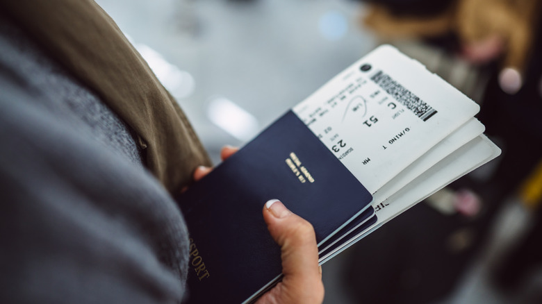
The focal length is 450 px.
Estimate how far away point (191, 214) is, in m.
0.327
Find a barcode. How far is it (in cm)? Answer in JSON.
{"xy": [404, 96], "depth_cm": 30.8}
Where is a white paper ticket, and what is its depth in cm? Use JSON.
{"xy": [384, 114], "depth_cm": 30.5}
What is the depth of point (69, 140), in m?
0.190
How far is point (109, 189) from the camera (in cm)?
20.0
